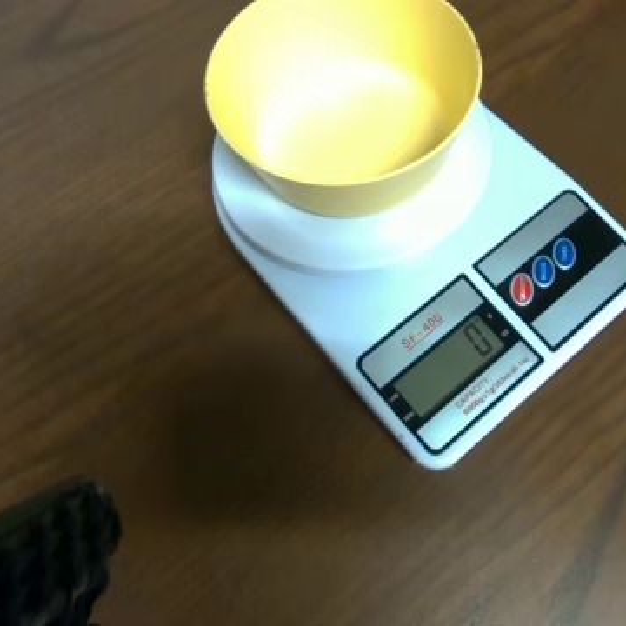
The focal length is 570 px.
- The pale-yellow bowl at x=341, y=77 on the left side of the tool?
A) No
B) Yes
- B)
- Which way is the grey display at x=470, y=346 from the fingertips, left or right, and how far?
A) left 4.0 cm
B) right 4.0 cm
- B)
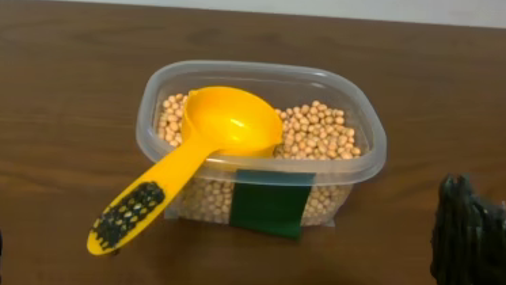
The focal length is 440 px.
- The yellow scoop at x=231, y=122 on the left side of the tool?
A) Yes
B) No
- B)
